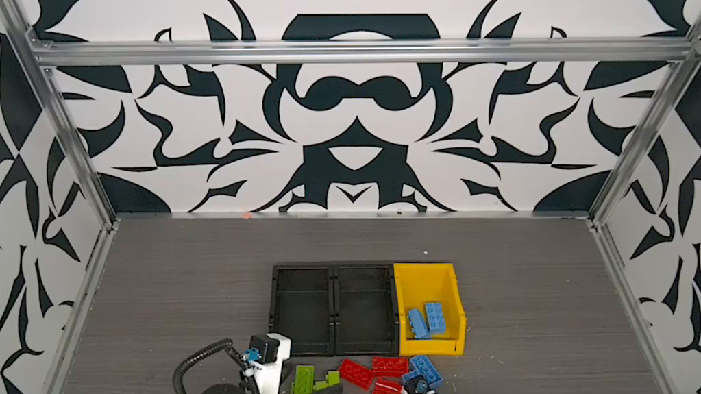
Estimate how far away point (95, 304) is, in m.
1.139
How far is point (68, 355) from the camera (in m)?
1.050
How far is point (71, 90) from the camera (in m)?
1.030
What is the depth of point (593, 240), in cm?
124.0
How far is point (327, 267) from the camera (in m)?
1.034
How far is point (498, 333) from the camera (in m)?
1.032
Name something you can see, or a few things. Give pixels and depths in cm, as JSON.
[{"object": "red lego brick", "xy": [351, 371], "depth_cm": 95.7}]
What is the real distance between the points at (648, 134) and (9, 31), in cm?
124.4
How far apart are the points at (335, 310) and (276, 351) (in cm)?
32.3
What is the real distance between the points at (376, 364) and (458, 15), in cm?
64.9
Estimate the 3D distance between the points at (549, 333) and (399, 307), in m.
0.317
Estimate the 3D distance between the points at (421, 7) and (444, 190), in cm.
43.9
